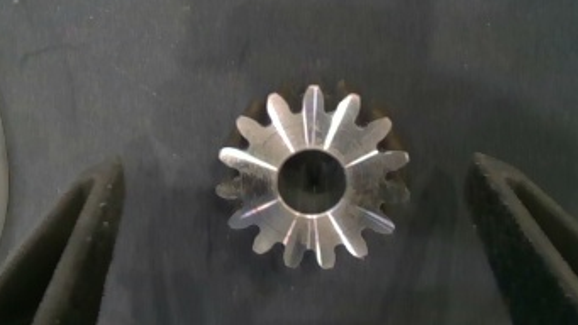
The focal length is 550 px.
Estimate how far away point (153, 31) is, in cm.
13.8
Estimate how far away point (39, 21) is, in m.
0.140
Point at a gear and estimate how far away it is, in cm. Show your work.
Pixel: (311, 185)
Edge pixels: (309, 248), (318, 86)
Apparent size = √((318 - 309)² + (248 - 86)²) = 162 px
True size ≈ 3.9 cm
Depth = focal length × true size / apparent size = 550 × 3.9 / 162 = 13.2 cm
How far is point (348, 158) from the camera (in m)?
0.126
